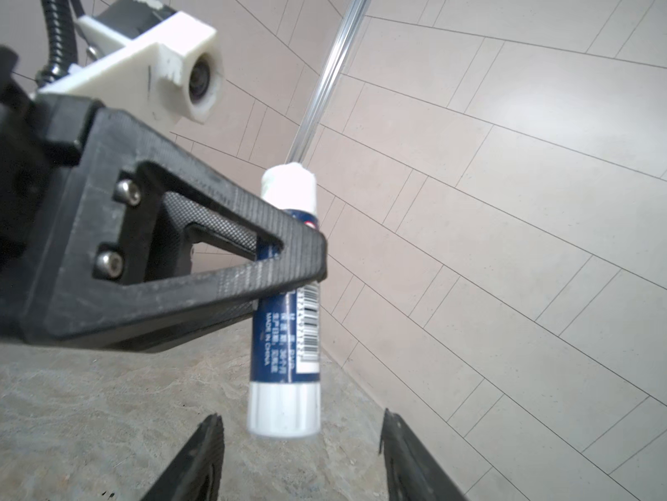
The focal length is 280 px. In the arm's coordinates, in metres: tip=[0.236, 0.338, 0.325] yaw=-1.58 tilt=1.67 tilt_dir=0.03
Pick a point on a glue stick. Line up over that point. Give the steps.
Glue stick: pixel (284, 413)
Where the gripper would land: (298, 431)
Gap right in the image ≈ -0.008 m
Gap up in the image ≈ -0.002 m
Image right, in the arm's axes = (cos(yaw), sin(yaw)) = (cos(-1.58), sin(-1.58)) = (-0.009, -1.000)
Image up, in the arm's axes = (-sin(yaw), cos(yaw)) = (1.000, -0.009)
Move = gap right × image right + gap up × image up = -0.008 × (-0.009, -1.000) + (-0.002) × (1.000, -0.009) = (-0.002, 0.008) m
New position = tip + move = (0.236, 0.338) + (-0.002, 0.008) = (0.234, 0.346) m
Distance to move = √((-0.002)² + 0.008²) = 0.008 m
Lined up before moving (within 0.02 m)? 0.008 < 0.02, so yes
